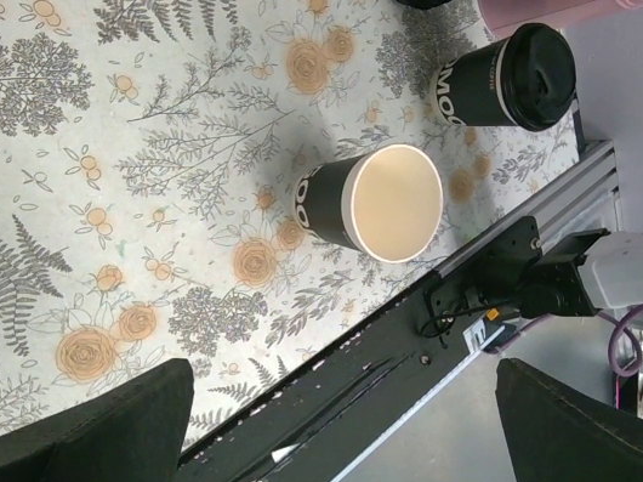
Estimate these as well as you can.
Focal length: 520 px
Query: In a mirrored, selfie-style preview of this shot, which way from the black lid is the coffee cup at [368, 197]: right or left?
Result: right
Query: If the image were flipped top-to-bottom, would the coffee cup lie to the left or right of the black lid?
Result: left
